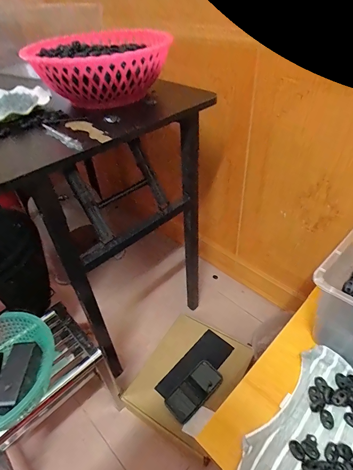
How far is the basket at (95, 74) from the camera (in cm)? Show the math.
Endpoints: (19, 56), (172, 36)
Physical size ≈ 33.7 cm
Size in the image = √((172 − 19)² + (56 − 36)²) = 154 px
Focal length ≈ 300 px
Distance = focal length × physical size ÷ size in the image = 300 × 33.7 ÷ 154 = 65.6 cm
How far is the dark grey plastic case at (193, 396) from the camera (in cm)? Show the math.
Endpoints: (215, 369), (172, 415)
Physical size ≈ 17.8 cm
Size in the image = √((215 − 172)² + (415 − 369)²) = 63 px
Distance = focal length × physical size ÷ size in the image = 300 × 17.8 ÷ 63 = 84.8 cm
